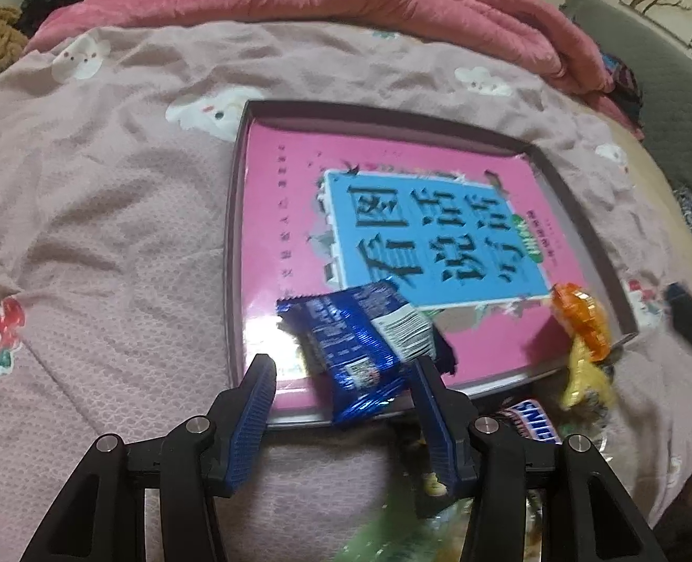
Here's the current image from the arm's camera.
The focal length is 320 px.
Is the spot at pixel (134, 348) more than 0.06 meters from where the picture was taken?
Yep
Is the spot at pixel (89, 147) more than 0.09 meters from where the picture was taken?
Yep
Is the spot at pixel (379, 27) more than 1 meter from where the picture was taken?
Nope
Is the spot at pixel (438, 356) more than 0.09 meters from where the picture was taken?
Yep
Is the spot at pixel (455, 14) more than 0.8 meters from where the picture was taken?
Nope
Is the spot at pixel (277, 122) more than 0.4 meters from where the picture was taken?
Nope
